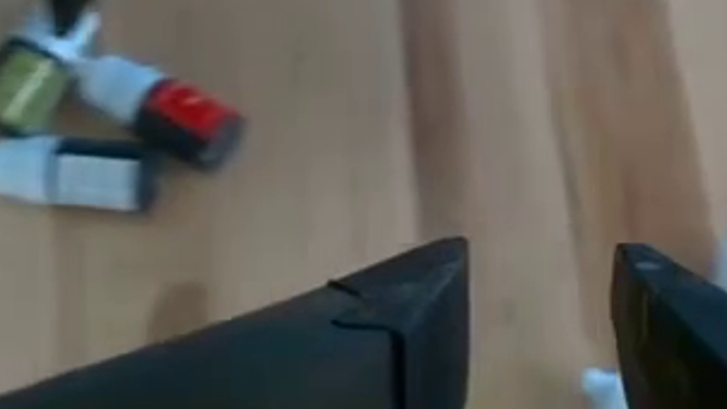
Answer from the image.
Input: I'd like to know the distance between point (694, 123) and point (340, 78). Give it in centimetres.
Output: 10.8 cm
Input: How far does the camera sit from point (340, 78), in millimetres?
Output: 232 mm
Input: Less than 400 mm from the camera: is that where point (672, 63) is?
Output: Yes
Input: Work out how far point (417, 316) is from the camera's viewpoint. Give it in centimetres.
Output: 7.7 cm
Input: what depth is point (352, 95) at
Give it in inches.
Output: 9.1 in
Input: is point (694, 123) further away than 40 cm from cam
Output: No
